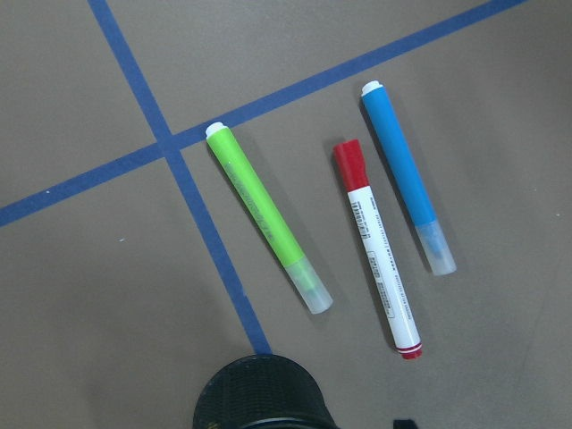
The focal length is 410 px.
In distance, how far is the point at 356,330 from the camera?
270 millimetres

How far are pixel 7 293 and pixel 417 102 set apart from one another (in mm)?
283

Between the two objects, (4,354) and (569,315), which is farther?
(569,315)

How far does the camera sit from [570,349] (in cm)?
29.0

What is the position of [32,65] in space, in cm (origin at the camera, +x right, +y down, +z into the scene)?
(-15.2, -9.0, 24.8)

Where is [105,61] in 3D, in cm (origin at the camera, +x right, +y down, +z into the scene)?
(-11.1, -9.5, 25.4)

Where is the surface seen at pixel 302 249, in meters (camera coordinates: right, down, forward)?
(0.011, 0.022, 0.267)

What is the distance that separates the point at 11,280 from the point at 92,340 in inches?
2.30

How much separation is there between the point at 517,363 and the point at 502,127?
164mm

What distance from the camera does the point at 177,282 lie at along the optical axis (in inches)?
10.05

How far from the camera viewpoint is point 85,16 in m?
0.25

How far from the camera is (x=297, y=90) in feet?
0.89

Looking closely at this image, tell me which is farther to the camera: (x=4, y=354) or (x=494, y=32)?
(x=494, y=32)

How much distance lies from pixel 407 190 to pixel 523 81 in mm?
123

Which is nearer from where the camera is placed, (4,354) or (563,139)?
(4,354)

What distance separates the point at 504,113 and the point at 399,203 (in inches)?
3.97

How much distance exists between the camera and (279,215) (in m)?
0.26

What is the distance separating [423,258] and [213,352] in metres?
0.15

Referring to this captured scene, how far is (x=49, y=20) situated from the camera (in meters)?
0.25

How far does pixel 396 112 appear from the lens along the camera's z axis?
28.0 centimetres

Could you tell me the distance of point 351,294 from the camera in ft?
0.89
